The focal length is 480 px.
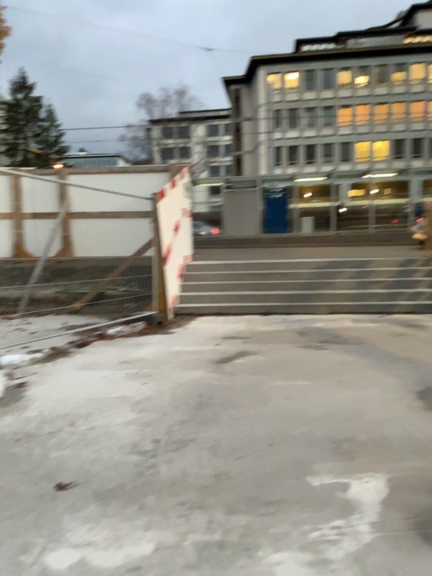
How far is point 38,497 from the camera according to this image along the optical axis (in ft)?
8.62

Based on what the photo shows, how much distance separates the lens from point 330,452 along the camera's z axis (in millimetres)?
3020

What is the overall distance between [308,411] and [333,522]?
1.32 meters

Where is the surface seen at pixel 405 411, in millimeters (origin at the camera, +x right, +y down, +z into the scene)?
(1421, 973, 3578)

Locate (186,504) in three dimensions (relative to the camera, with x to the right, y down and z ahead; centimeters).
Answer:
(-15, 117, 252)

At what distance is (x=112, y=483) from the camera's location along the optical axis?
2.74m

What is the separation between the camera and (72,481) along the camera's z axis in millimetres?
2775

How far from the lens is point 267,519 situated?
2373mm

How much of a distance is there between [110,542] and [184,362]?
2.76 meters

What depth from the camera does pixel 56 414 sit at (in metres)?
3.75

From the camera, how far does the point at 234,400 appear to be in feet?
12.8

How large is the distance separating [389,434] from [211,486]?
52.0 inches

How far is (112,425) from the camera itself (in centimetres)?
351

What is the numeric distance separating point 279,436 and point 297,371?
136 centimetres

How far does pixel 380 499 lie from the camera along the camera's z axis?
8.21 feet

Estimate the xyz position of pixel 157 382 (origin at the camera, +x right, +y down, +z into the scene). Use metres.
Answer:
(-0.53, 0.92, 4.38)
